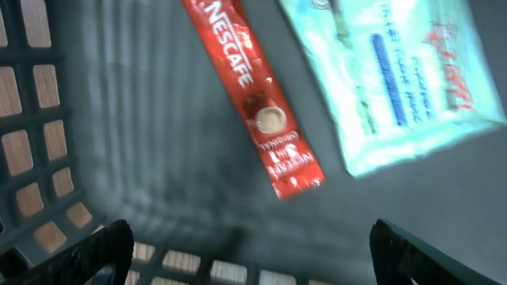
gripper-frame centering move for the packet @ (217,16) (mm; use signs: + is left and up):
[21, 73]
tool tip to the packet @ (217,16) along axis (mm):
94
